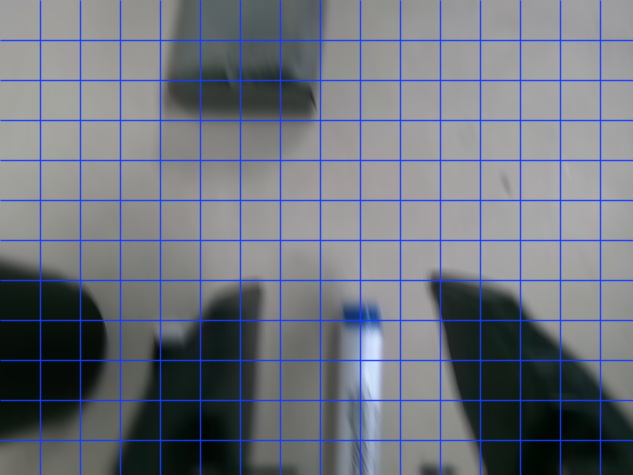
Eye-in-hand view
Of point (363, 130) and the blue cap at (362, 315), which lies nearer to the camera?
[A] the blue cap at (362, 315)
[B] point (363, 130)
[A] the blue cap at (362, 315)

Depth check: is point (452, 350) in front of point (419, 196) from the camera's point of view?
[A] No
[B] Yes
[B] Yes

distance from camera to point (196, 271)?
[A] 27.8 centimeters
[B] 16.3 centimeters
[B] 16.3 centimeters

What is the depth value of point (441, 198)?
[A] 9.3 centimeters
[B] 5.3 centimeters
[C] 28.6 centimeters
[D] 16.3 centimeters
[D] 16.3 centimeters

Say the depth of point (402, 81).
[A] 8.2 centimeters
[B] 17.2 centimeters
[B] 17.2 centimeters

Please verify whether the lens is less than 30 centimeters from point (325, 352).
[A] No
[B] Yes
[B] Yes

